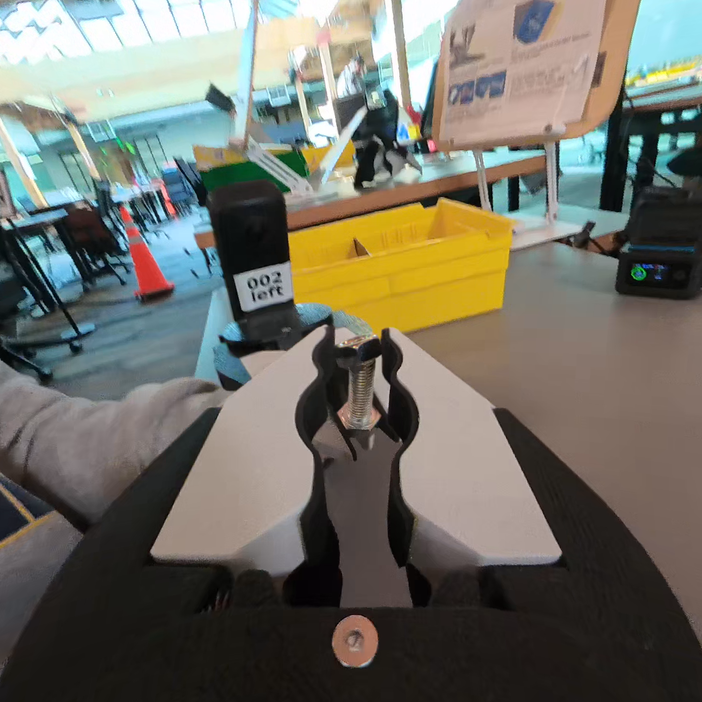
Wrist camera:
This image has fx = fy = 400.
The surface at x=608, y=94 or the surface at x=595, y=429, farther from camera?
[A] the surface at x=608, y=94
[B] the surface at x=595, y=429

[A]

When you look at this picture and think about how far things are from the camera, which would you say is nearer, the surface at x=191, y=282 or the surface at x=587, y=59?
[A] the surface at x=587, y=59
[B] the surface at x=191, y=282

[A]

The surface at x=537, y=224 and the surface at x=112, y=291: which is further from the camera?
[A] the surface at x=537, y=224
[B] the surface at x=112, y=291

[B]

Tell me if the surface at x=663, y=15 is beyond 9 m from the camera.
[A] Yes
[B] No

[B]

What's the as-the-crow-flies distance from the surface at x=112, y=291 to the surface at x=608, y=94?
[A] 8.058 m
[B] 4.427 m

[B]

